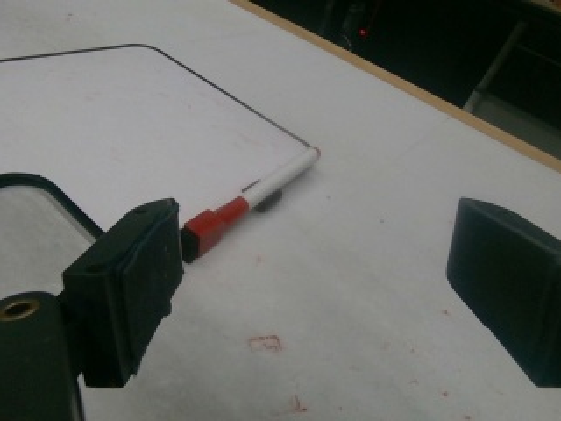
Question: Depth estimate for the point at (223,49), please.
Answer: around 0.389 m

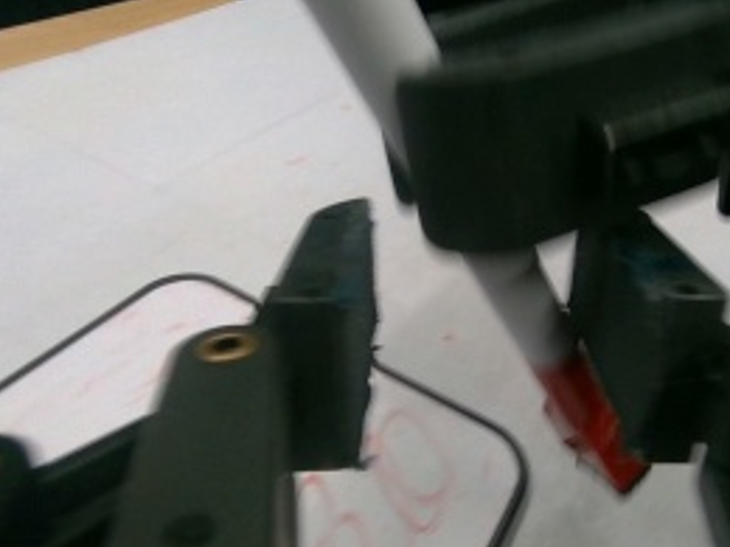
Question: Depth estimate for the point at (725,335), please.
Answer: around 0.070 m

